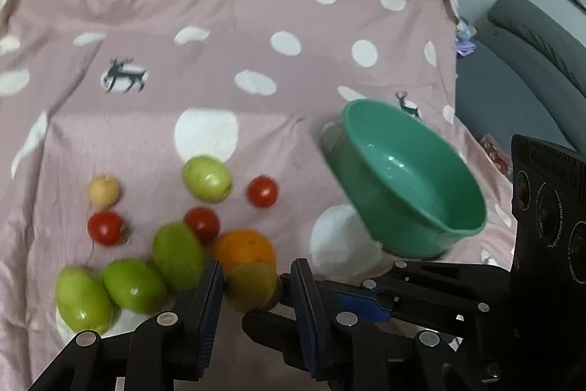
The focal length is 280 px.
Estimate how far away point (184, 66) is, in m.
0.381
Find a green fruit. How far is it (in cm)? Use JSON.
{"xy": [135, 286], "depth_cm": 14.8}
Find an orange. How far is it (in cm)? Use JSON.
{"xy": [245, 245], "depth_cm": 17.8}
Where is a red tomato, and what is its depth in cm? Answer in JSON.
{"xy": [262, 192], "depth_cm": 24.2}
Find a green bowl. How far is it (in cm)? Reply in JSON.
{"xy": [413, 214], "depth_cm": 20.0}
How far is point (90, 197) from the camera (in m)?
0.191
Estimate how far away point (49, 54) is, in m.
0.313
